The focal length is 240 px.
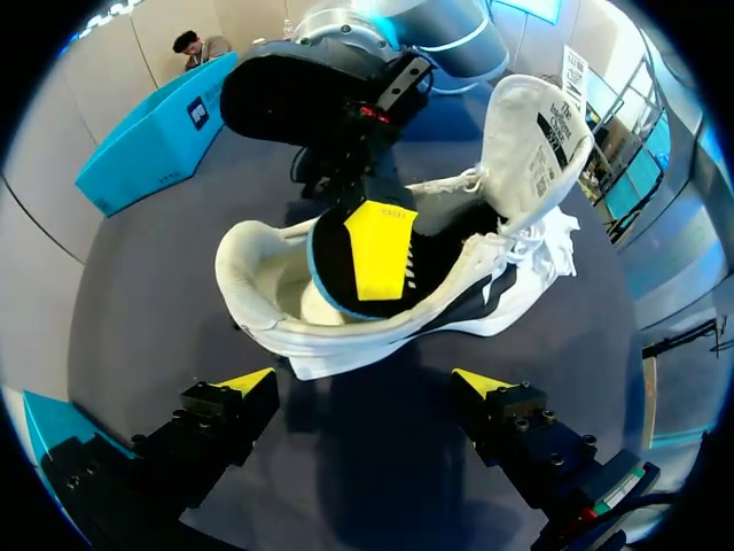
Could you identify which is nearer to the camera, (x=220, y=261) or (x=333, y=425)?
(x=220, y=261)

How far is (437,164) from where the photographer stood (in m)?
0.269

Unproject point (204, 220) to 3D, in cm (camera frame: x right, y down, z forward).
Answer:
(-19.9, -7.5, 24.8)

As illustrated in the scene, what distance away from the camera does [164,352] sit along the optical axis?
182mm

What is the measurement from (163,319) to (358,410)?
0.743ft

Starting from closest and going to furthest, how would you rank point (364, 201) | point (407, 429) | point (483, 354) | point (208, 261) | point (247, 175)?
point (364, 201) → point (407, 429) → point (483, 354) → point (208, 261) → point (247, 175)

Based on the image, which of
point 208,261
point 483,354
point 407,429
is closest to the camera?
point 407,429

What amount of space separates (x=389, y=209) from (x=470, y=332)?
0.445 feet

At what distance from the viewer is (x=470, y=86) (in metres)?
0.400

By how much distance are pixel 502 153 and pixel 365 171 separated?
7.7cm

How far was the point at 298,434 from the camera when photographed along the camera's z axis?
0.157m

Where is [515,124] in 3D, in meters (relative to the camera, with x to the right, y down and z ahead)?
(0.074, -0.077, 0.084)

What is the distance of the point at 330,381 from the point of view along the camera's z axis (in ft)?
0.573

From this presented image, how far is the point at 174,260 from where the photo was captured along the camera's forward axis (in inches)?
8.94

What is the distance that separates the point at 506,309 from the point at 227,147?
446 millimetres

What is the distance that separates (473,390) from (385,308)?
52mm

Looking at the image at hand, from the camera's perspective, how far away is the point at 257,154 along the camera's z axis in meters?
0.295

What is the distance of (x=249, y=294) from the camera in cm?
9.8

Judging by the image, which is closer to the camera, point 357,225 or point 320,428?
point 357,225

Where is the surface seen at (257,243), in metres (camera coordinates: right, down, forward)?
(-0.053, -0.018, 0.110)

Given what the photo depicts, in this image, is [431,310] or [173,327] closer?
[431,310]

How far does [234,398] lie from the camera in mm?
64

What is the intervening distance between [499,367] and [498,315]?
0.049m
